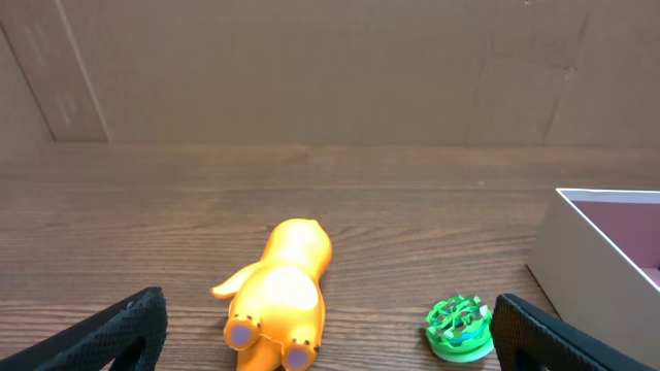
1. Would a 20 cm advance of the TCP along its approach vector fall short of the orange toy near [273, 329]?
no
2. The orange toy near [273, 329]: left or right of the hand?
left
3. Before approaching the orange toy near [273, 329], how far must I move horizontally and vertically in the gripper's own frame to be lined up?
left 3.7 cm, down 10.7 cm
